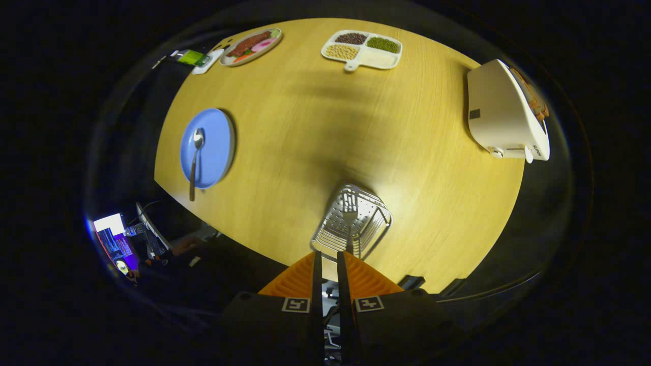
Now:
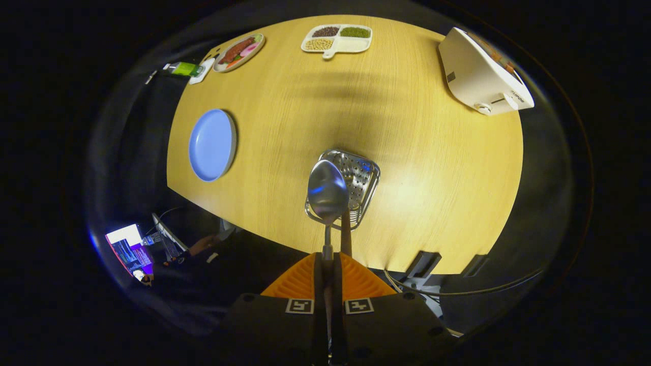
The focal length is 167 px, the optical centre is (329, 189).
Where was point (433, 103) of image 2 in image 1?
[449, 138]
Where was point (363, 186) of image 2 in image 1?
[365, 218]
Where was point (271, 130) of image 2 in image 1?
[273, 143]
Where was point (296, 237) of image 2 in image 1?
[288, 256]
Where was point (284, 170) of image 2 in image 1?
[283, 188]
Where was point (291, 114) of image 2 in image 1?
[299, 128]
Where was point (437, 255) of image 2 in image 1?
[421, 279]
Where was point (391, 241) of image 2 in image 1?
[382, 266]
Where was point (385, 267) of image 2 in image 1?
hidden
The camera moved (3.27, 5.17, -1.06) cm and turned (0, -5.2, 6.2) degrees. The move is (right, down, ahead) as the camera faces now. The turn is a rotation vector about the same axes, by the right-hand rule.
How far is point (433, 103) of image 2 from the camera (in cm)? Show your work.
Match in image 1: (449, 138)
Lens distortion: too large to triangulate
Depth ≈ 21.9 cm
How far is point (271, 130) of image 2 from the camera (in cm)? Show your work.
Match in image 1: (273, 143)
Lens distortion: too large to triangulate
Depth ≈ 31.6 cm
